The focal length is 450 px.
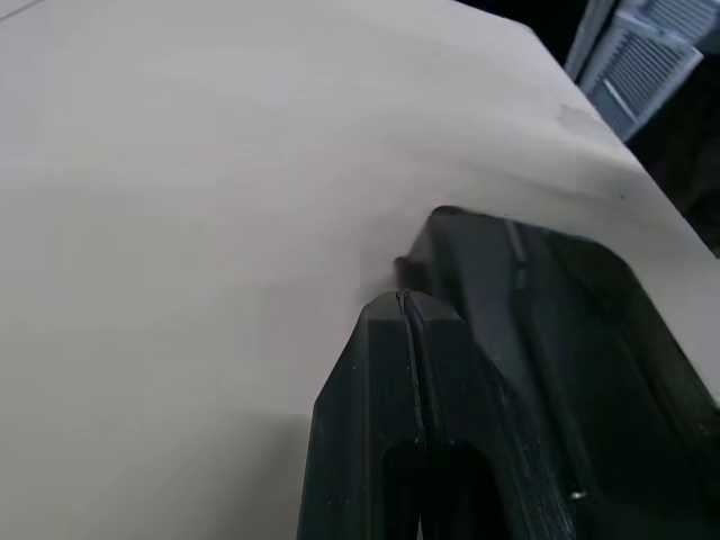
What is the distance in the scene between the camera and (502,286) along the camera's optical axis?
135 mm

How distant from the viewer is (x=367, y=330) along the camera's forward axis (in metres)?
0.07

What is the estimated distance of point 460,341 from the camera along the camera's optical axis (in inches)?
2.73

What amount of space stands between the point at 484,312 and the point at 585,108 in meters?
0.33

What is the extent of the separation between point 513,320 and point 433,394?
0.08m

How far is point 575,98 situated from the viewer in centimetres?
38.7

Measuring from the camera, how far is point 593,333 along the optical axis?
13.5 cm

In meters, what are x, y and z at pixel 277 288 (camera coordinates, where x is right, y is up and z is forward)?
(-0.025, -0.005, 0.135)

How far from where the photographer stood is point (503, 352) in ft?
0.39

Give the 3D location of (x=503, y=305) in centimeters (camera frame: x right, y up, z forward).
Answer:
(4.2, -1.0, 13.0)

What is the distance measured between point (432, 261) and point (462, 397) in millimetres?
78

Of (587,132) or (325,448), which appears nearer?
(325,448)

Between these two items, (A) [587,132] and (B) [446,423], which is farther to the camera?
(A) [587,132]

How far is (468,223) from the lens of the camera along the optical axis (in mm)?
149

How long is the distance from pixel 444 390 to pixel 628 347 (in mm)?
104

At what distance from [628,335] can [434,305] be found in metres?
0.09

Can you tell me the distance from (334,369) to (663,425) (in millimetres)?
102

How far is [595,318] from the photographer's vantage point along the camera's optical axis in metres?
0.14

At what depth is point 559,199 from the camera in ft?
0.82

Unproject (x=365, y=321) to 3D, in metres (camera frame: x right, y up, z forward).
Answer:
(0.001, -0.008, 0.074)
